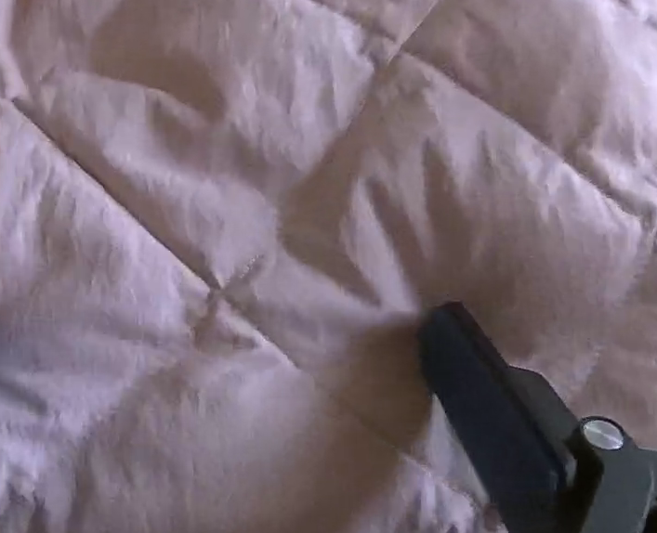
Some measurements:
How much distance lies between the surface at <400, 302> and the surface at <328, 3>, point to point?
about 0.084 m
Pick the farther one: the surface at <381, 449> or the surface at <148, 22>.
the surface at <148, 22>
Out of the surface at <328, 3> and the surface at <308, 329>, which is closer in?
the surface at <308, 329>
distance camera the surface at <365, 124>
about 0.139 m
